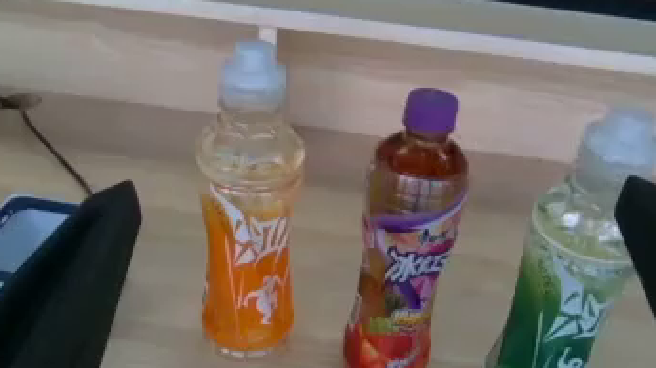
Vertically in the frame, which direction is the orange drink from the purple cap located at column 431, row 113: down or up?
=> down
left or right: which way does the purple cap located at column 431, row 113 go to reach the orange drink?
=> left
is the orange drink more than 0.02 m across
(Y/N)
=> Y
